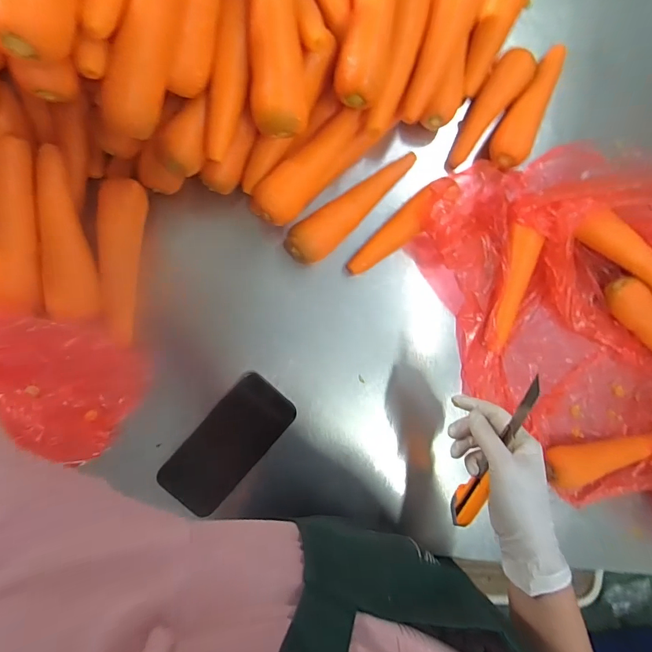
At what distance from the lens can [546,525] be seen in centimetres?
34.0

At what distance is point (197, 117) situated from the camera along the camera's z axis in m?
0.40

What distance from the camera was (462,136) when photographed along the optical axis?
501 millimetres

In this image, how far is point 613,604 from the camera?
1473mm

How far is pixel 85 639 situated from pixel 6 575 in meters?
0.04

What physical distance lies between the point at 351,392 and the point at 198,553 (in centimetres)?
31.2

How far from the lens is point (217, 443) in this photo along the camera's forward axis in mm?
468

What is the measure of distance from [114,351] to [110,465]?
0.12 metres

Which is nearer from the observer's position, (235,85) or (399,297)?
(235,85)

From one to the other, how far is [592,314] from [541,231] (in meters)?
0.14

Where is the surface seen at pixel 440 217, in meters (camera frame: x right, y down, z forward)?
(0.129, -0.122, 0.451)

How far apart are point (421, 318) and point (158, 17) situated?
0.40 m

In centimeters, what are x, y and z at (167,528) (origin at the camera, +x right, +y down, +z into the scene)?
(-8.0, 10.3, 20.4)

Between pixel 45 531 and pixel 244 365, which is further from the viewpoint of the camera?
pixel 244 365

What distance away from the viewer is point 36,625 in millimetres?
138

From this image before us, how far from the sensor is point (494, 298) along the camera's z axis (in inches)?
19.59

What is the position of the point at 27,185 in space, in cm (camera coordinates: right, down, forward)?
(-28.6, -13.5, 38.6)

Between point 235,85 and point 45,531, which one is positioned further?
point 235,85

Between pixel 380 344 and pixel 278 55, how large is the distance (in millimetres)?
323

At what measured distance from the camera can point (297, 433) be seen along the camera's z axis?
0.49 m

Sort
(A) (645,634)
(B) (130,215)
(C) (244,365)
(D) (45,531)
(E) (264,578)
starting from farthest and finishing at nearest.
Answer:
(A) (645,634), (C) (244,365), (B) (130,215), (E) (264,578), (D) (45,531)

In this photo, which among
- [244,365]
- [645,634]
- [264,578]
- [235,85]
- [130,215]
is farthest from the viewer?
[645,634]

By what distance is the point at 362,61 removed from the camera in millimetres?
382
